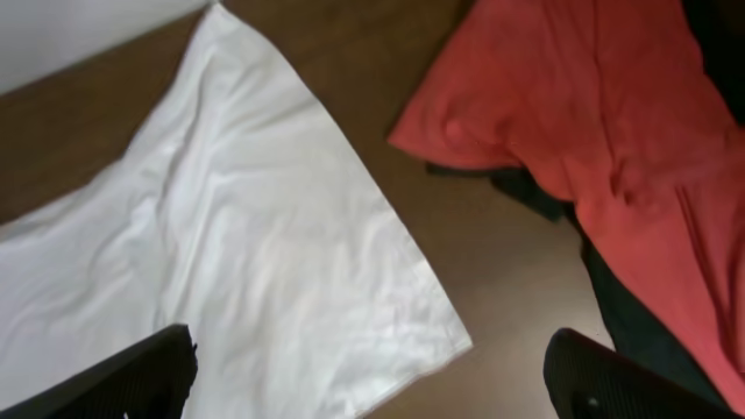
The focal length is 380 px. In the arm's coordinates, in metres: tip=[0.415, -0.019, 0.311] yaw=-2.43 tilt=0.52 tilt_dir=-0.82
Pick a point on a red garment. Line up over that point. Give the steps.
Red garment: at (582, 106)
Going straight down, the gripper lands at: (377, 267)
Error right in the image ≈ 0.222 m
Error up in the image ≈ 0.175 m
Image right, in the arm's axes = (cos(yaw), sin(yaw)) = (cos(-2.43), sin(-2.43)) = (-0.757, -0.653)
Image up, in the arm's axes = (-sin(yaw), cos(yaw)) = (0.653, -0.757)
Move = error right × image right + error up × image up = 0.222 × (-0.757, -0.653) + 0.175 × (0.653, -0.757) = (-0.054, -0.277) m
Goal = tip + move = (0.415, -0.019) + (-0.054, -0.277) = (0.361, -0.296) m
Distance to move = √((-0.054)² + (-0.277)²) = 0.282 m
Lined up to begin with (within 0.02 m)? 0.282 ≥ 0.02, so no
